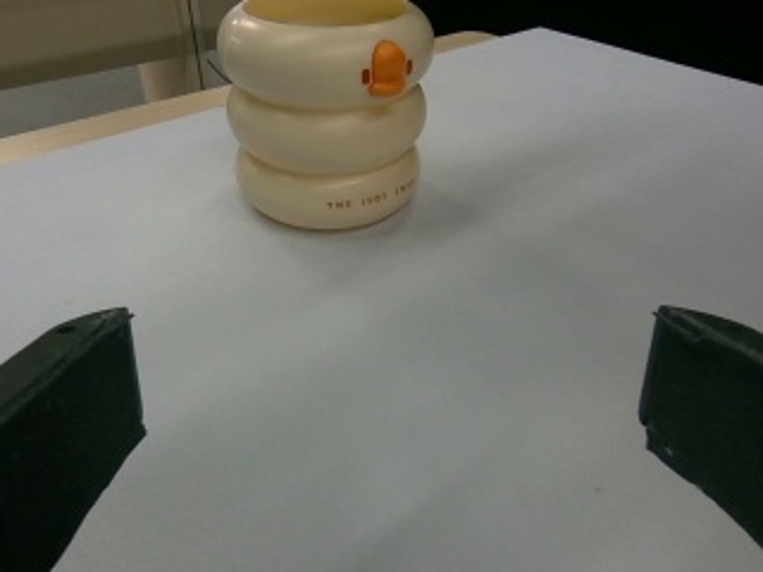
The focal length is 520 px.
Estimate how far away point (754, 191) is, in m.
0.315
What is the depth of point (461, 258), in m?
0.263
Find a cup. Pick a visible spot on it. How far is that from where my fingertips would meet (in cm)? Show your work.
Where the fingertips would meet: at (391, 320), depth: about 11.4 cm
Cup: at (325, 65), depth: about 21.6 cm
Ahead = object depth - fingertip depth = 21.6 - 11.4 = 10.2 cm
Right of the fingertips: about -1.9 cm
Down from the fingertips: about -10.0 cm
Distance = sqrt(ahead^2 + right^2 + down^2) = sqrt(10.2^2 + (-1.9)^2 + (-10.0)^2) = 14.4 cm
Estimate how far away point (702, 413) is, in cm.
8.0
